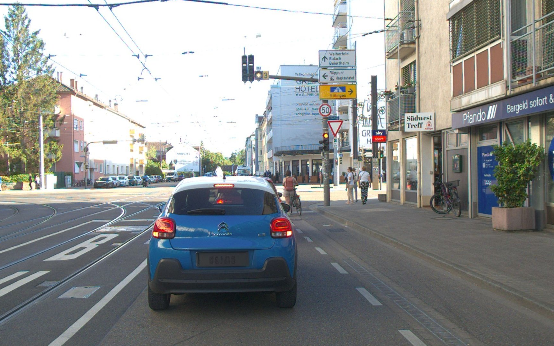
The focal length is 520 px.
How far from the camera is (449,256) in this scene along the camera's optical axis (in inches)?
344

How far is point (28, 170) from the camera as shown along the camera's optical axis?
6574cm

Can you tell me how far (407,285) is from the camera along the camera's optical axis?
7.30 metres

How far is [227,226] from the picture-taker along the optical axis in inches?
217

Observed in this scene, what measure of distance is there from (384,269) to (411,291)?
4.98 feet

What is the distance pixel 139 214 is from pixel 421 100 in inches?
441

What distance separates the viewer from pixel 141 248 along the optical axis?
35.5ft

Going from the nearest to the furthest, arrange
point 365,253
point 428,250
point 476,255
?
point 476,255 < point 428,250 < point 365,253

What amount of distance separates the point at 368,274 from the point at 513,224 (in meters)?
4.87

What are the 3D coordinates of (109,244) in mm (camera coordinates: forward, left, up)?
(11279, 3645, -1472)

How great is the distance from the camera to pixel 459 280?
736 cm

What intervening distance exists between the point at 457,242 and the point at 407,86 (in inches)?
398

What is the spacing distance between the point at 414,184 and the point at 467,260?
50.4 feet

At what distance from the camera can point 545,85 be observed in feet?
34.2

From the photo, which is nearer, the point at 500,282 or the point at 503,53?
the point at 500,282

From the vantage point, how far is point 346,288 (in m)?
7.12

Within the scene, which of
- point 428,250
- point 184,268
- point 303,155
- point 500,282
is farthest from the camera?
point 303,155

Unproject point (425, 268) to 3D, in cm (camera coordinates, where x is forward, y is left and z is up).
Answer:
(835, -240, -147)

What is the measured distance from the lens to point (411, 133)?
19989mm

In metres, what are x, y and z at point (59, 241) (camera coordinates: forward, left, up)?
(12.14, 5.08, -1.52)

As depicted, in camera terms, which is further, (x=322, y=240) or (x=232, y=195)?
(x=322, y=240)

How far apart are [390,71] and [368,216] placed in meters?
8.38

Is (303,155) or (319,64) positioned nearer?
(319,64)
